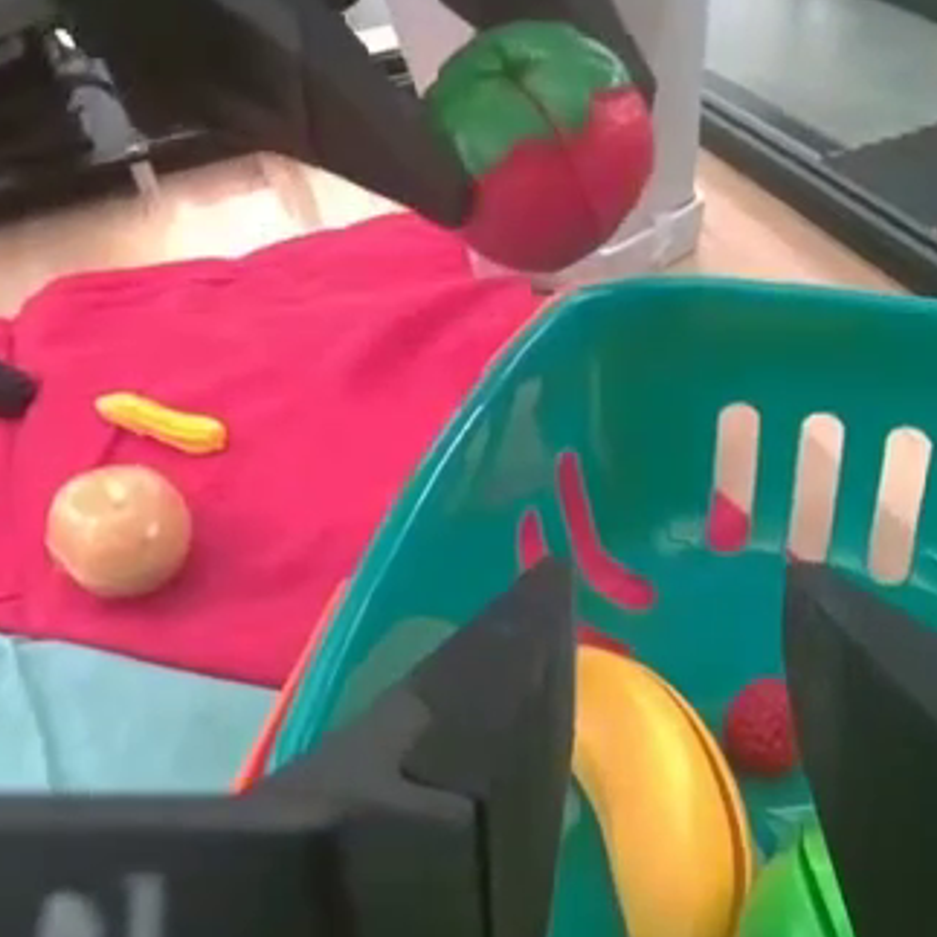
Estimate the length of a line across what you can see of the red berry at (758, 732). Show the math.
Physical size ≈ 2.6 cm
Endpoints: (758, 680), (758, 775)
Size in pixels = 775 − 680 = 95 px
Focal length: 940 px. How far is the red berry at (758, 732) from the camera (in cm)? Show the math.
Depth = focal length × physical size / size in pixels = 940 × 2.6 / 95 = 25.7 cm
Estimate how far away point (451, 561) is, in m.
0.22
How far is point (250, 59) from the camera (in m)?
0.17
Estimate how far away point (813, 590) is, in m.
0.10
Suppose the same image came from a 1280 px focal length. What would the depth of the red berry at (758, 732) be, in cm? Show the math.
Depth = focal length × physical size / size in pixels = 1280 × 2.6 / 95 = 35.0 cm
